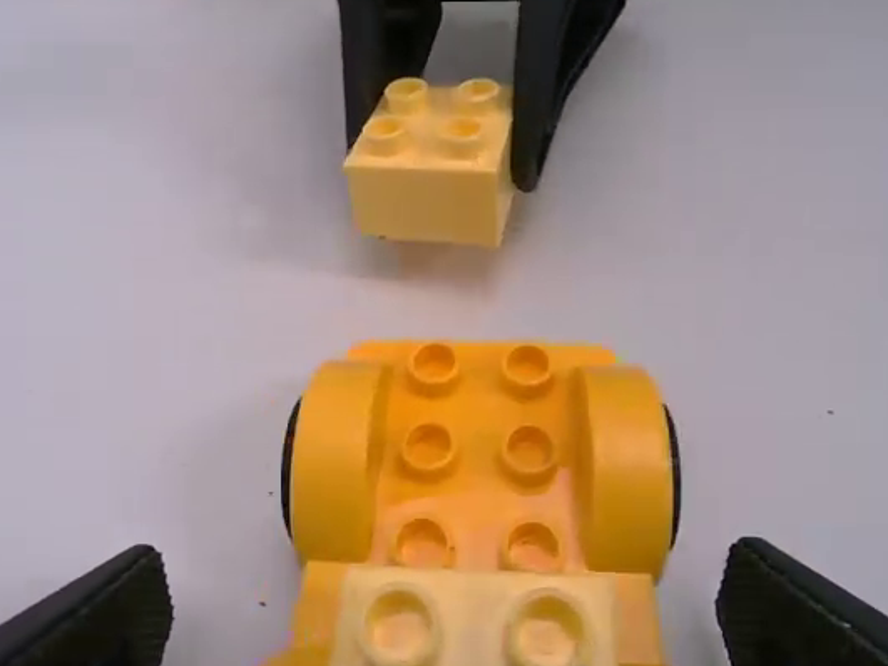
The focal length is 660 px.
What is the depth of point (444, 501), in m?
0.103
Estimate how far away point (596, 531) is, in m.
0.094
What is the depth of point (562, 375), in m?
0.116
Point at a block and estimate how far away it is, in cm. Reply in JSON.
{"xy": [425, 168], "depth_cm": 13.3}
